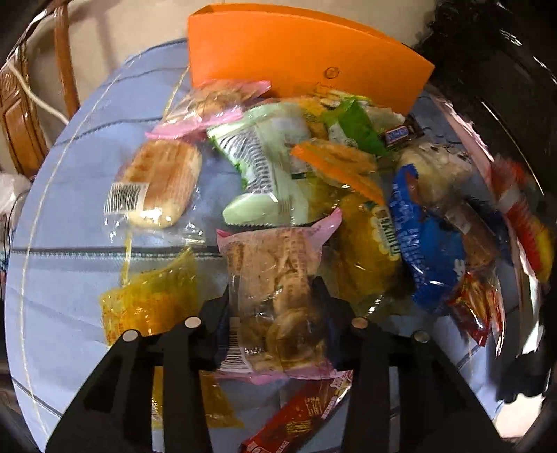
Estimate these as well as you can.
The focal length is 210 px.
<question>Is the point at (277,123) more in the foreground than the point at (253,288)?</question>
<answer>no</answer>
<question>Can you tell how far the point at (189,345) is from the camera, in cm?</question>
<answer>About 6.3 cm.</answer>
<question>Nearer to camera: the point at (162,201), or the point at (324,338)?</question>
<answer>the point at (324,338)</answer>
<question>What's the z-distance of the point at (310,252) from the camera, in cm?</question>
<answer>The depth is 10.6 cm.</answer>
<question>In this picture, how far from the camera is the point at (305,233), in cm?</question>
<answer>It's roughly 11.0 cm from the lens.</answer>
